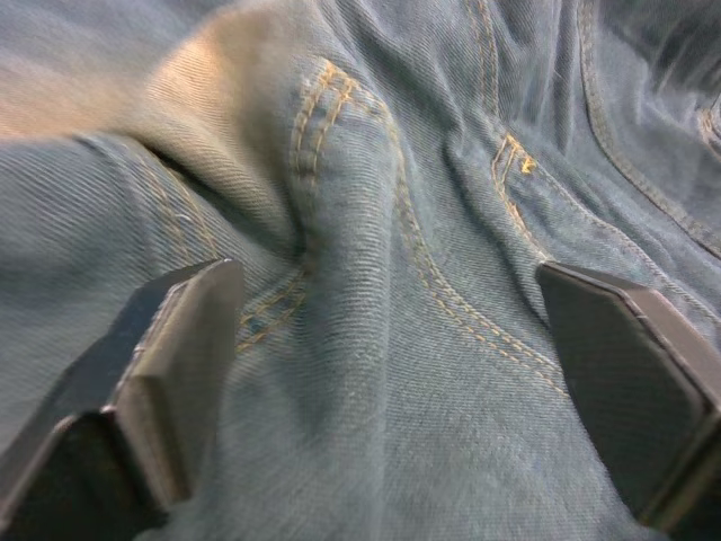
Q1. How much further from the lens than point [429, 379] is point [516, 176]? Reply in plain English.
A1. The additional distance from the camera to point [516, 176], beyond point [429, 379], is 5.5 cm.

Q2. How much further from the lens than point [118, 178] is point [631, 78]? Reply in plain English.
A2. The additional distance from the camera to point [631, 78], beyond point [118, 178], is 14.6 cm.

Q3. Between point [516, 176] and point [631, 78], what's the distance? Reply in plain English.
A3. The Euclidean distance from point [516, 176] to point [631, 78] measures 13.7 cm.

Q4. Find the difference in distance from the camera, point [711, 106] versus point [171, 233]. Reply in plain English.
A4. Compared with point [171, 233], point [711, 106] is farther from the lens by 14.5 cm.

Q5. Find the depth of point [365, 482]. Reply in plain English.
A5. The camera is separated from point [365, 482] by 9.8 cm.

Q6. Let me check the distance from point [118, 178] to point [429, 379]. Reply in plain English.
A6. The 3D distance between point [118, 178] and point [429, 379] comes to 9.1 cm.

